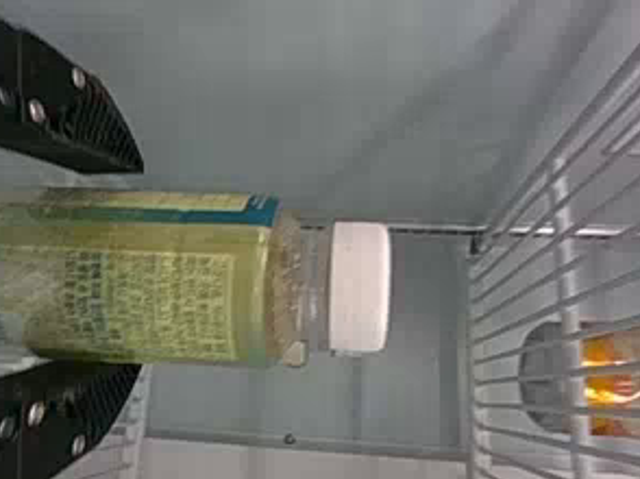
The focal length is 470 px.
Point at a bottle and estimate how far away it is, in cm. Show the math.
Position in the image: (116, 277)
Edges: (144, 362), (148, 193)
Size in the image = sqrt((148 - 144)**2 + (362 - 193)**2) = 169 px
True size ~ 5.0 cm
Distance from the camera = focal length * true size / size in the image = 470 * 5.0 / 169 = 13.9 cm
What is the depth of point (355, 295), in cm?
13.0
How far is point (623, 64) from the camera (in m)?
0.193
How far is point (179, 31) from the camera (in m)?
0.207
